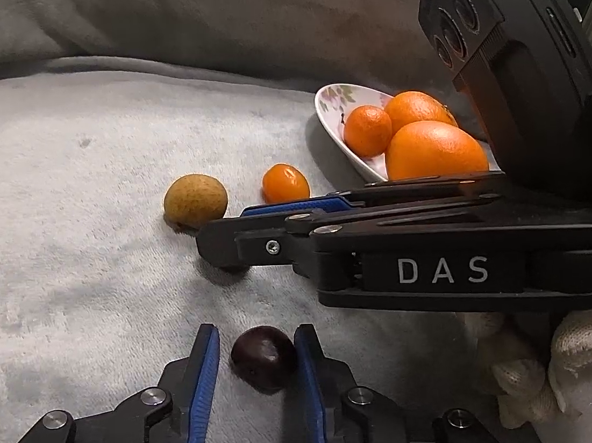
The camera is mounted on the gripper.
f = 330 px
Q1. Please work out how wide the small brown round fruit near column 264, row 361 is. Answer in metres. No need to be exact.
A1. It measures about 0.02m.

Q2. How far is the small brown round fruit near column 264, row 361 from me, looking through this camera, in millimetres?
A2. 109mm or so.

